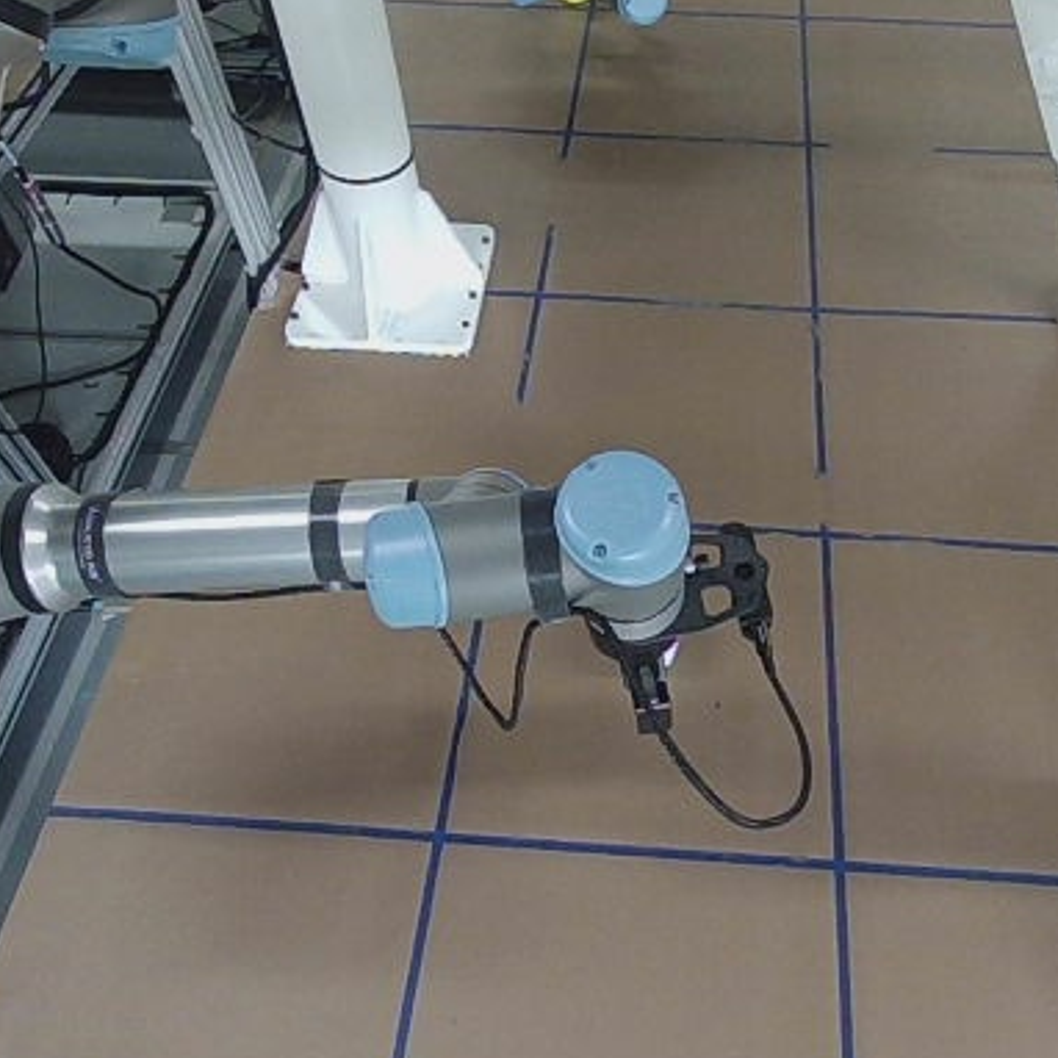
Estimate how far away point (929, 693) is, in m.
1.117
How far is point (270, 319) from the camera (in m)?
1.447
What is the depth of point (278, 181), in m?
1.376
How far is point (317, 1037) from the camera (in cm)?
91.9
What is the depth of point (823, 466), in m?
1.302
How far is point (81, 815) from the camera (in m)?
1.034
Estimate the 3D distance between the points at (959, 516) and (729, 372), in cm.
36.6
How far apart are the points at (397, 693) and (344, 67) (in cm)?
70.8
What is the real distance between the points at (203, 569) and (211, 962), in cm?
44.7
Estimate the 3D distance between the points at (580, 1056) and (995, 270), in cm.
121.5
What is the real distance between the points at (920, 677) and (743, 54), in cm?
129.4
